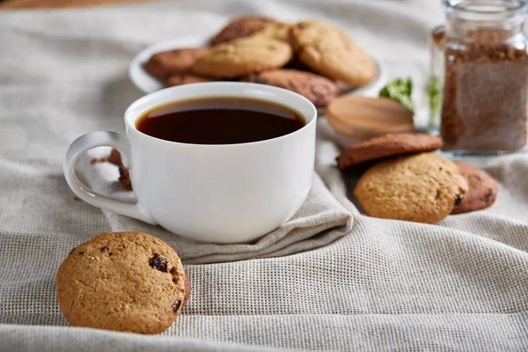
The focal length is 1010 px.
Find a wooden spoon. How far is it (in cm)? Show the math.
Pixel: (368, 116)
Edge pixels: (326, 113), (412, 120)
Span in pixels = √((412 - 326)² + (120 - 113)²) = 86 px
Actual span ≈ 5.3 cm
Distance = focal length × actual span / span in pixels = 1010 × 5.3 / 86 = 62.2 cm
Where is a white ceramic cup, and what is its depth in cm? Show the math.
Pixel: (209, 170)
Edge pixels: (64, 173), (312, 168)
Span in pixels = √((312 - 64)² + (173 - 168)²) = 248 px
Actual span ≈ 12.2 cm
Distance = focal length × actual span / span in pixels = 1010 × 12.2 / 248 = 49.7 cm
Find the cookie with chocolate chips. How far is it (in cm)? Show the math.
Pixel: (123, 283)
Edge pixels: (56, 282), (188, 285)
Span in pixels = √((188 - 56)² + (285 - 282)²) = 132 px
Actual span ≈ 6.0 cm
Distance = focal length × actual span / span in pixels = 1010 × 6.0 / 132 = 45.9 cm
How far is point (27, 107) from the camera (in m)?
0.69
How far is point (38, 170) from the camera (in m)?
0.60
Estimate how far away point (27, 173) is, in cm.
58.6
